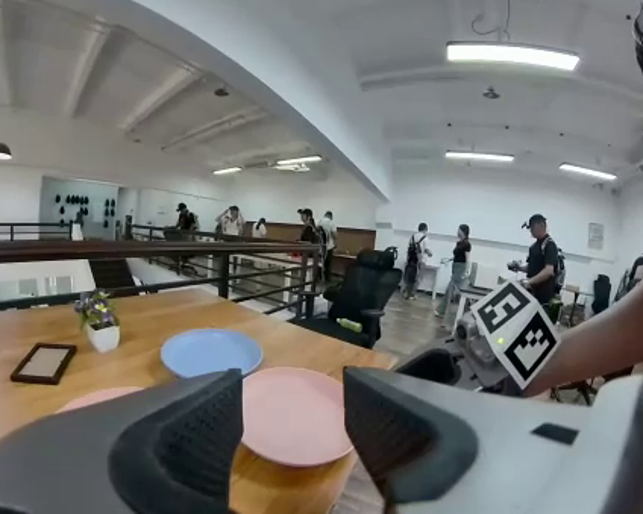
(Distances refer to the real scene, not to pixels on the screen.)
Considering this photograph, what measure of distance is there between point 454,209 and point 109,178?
8093 millimetres

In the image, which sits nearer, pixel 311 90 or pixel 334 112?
pixel 311 90

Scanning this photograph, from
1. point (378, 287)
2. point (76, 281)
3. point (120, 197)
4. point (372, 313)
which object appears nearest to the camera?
point (372, 313)

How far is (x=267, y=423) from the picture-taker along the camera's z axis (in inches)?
13.05

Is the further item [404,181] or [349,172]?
[404,181]

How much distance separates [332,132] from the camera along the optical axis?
239.0 cm

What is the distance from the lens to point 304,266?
100.29 inches

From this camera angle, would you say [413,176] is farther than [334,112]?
Yes

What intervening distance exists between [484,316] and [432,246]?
5.63 meters

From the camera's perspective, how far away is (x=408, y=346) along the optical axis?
2.75m

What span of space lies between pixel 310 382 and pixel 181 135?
20.364 ft

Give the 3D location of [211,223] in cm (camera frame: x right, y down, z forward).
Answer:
(-284.0, -89.0, 550.0)

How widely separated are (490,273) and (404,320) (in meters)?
1.73

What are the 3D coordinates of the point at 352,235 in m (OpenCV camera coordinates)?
(0.792, -0.538, 5.828)

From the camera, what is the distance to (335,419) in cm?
36.7

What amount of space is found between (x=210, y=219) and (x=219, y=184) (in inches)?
41.91

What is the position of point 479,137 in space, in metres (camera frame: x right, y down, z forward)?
(3.202, -2.361, 3.913)

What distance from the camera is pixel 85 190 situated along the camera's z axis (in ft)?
12.00

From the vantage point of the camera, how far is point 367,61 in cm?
255.0

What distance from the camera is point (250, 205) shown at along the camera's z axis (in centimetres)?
598.7

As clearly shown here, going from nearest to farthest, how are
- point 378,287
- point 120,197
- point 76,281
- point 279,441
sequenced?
point 279,441 → point 378,287 → point 76,281 → point 120,197

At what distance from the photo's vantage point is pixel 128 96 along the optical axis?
284.9cm

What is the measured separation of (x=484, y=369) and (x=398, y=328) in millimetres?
3378
